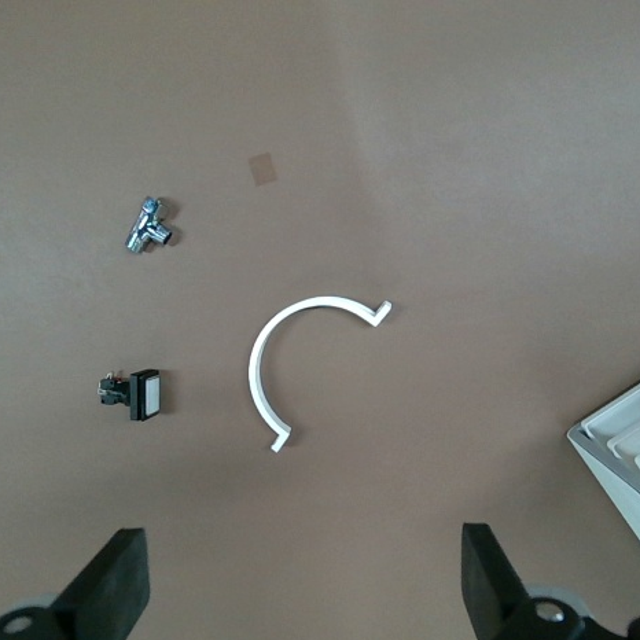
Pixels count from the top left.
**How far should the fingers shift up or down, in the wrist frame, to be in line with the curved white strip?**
0.048 metres up

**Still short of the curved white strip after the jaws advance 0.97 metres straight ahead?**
no

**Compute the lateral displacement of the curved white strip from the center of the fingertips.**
0.041 metres right

